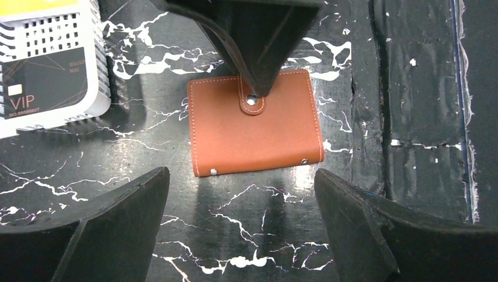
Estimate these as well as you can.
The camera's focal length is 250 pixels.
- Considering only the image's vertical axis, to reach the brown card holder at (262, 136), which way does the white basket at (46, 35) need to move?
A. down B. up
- A
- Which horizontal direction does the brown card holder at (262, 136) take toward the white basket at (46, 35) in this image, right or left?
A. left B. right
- A
